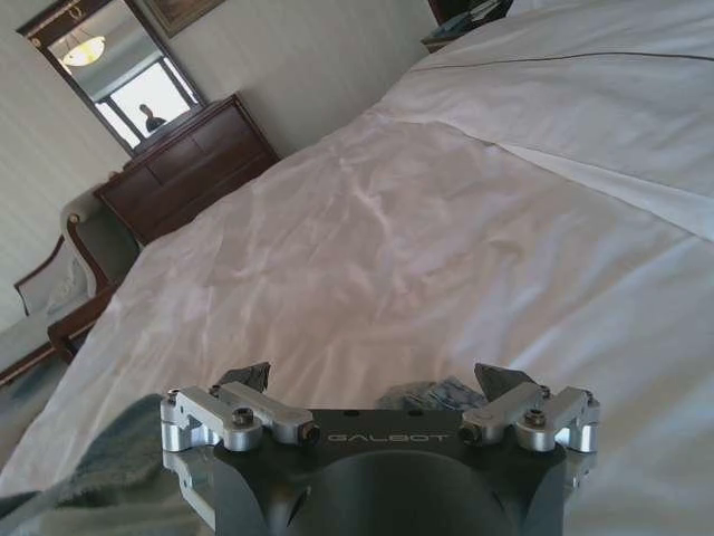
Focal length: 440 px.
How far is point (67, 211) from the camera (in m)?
2.62
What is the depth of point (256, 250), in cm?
95.9
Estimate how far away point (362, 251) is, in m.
0.69
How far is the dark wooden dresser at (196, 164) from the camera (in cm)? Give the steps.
Real span ≈ 109.9 cm
Opposite edges: (119, 217), (255, 125)
Span in the image = sqrt((255 - 119)^2 + (217 - 125)^2) = 164 px
Depth = focal length * real span / span in the image = 440 * 109.9 / 164 = 294.9 cm
